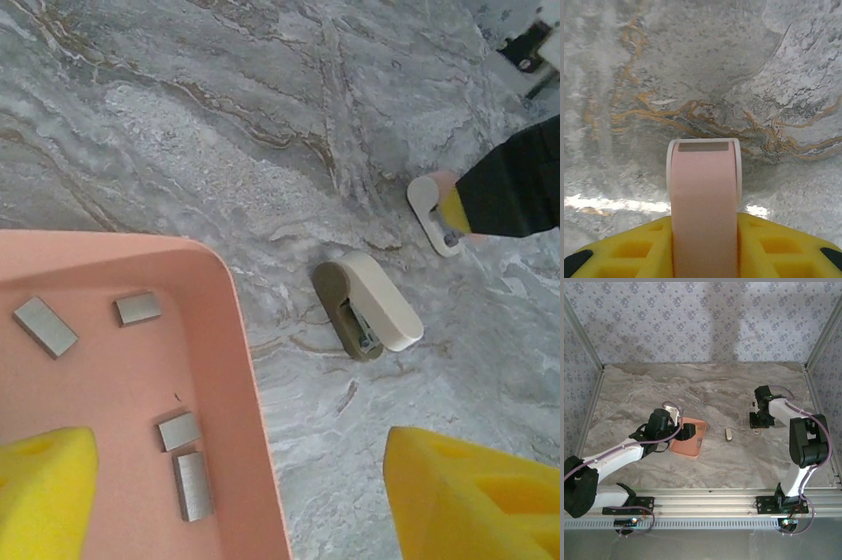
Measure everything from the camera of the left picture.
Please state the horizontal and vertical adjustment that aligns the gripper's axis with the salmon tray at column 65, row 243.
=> That's 65 mm left and 11 mm up.
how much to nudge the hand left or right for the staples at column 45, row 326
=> Close to 81 mm left.
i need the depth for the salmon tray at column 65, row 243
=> Estimated at 171 mm.
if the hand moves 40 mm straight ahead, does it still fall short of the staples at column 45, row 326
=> yes
